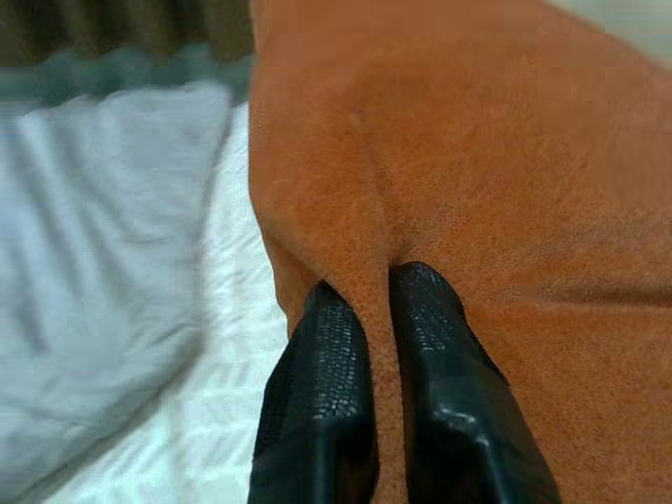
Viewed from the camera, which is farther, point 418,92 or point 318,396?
point 418,92

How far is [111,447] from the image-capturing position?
30.5 centimetres

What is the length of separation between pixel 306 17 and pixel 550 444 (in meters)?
0.18

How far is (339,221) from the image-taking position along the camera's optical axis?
8.2 cm

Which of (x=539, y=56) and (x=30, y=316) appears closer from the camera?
(x=539, y=56)

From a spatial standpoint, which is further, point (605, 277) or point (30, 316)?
point (30, 316)

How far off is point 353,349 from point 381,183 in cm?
5.5

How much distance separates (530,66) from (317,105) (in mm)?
73

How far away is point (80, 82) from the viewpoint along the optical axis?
91.3 centimetres

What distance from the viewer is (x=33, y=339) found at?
14.14 inches

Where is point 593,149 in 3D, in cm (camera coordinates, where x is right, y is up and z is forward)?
(7.0, 2.8, 11.7)

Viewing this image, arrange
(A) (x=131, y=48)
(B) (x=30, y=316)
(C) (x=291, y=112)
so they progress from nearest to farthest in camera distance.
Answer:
(C) (x=291, y=112), (B) (x=30, y=316), (A) (x=131, y=48)

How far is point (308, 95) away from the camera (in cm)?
11.9

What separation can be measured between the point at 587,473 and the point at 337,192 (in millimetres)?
71

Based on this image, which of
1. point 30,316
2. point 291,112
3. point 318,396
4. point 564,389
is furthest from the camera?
point 30,316

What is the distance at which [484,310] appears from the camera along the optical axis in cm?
9.9

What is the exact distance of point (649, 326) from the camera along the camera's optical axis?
99 mm

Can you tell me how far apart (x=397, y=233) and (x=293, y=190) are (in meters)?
0.03

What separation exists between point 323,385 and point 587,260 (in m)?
0.08

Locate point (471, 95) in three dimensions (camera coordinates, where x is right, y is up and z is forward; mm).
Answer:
(39, 46, 127)

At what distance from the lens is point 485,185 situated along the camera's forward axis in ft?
0.36

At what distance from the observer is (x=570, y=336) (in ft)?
0.31

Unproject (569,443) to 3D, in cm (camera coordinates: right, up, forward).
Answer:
(4.3, -3.6, 8.0)
